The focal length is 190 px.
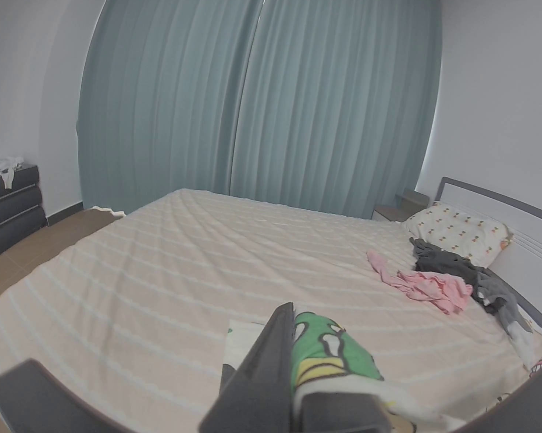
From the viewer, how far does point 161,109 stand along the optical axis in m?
1.275

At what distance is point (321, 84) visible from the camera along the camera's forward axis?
3.948 ft

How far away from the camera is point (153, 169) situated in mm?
1434

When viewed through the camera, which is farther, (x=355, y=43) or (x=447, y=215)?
(x=355, y=43)

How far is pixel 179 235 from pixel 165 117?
1.114m

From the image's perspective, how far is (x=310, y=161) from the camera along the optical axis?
4.661 feet

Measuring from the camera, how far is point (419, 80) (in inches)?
44.71

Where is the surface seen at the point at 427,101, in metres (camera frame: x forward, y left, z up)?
(1.194, -1.388, 1.048)

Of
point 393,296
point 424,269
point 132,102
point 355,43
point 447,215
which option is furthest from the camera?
point 132,102

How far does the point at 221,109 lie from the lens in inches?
49.80

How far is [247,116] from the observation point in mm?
1289

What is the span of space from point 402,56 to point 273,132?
1.346 metres

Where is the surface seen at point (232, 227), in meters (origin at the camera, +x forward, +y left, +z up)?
(0.875, 0.175, -0.052)

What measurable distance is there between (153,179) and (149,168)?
0.308 ft

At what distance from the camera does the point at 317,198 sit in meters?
1.524

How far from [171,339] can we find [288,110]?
1.435 metres

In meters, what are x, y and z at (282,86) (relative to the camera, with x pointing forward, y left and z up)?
(1.218, -0.065, 0.949)

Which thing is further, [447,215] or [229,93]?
[229,93]

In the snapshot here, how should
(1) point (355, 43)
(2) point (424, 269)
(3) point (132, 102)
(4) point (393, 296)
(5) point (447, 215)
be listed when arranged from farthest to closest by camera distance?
1. (3) point (132, 102)
2. (1) point (355, 43)
3. (5) point (447, 215)
4. (2) point (424, 269)
5. (4) point (393, 296)

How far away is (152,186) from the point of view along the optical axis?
1.478 m

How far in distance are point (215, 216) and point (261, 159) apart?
64.9cm

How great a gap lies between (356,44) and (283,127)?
932 mm
